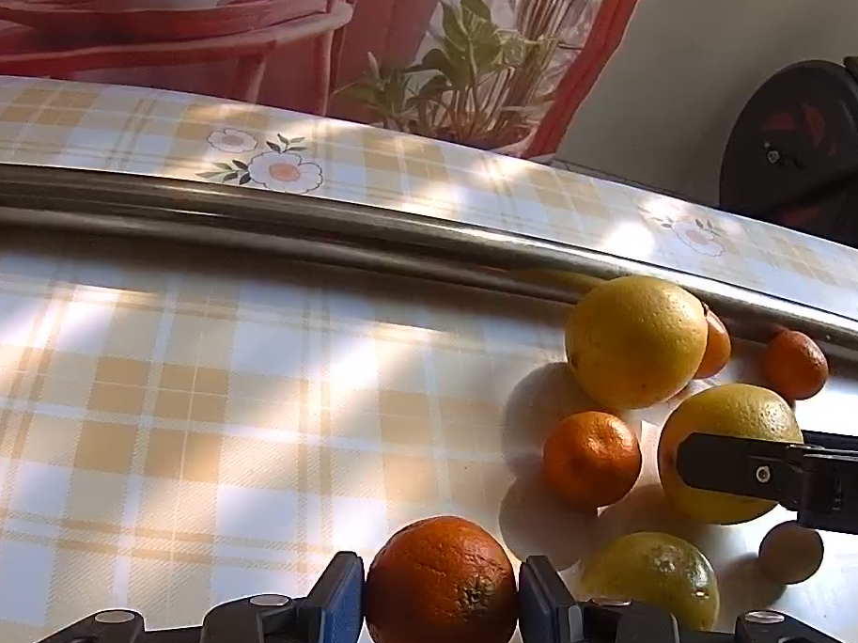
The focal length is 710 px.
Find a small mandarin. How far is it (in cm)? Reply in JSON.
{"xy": [592, 459], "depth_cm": 23.9}
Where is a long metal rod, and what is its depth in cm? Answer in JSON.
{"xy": [169, 216], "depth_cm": 26.3}
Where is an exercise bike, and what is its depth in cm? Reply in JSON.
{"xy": [855, 144], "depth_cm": 101.1}
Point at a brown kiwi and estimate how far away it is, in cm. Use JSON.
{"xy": [791, 553], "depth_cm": 25.1}
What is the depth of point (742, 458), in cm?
20.7
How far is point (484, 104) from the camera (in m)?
0.853
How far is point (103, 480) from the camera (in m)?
0.204
